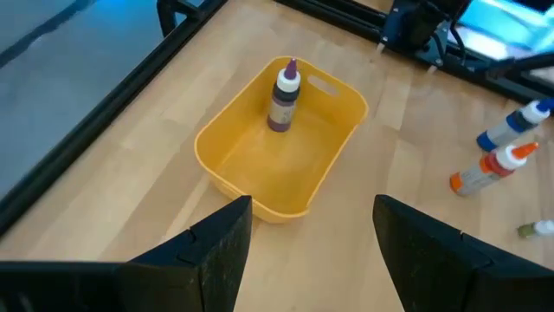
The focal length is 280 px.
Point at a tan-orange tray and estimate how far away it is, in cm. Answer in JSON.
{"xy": [259, 187], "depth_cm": 36.6}
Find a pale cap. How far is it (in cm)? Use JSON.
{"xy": [288, 80], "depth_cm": 33.3}
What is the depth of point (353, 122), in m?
0.379
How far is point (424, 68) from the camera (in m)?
0.541
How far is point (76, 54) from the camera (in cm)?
150.6
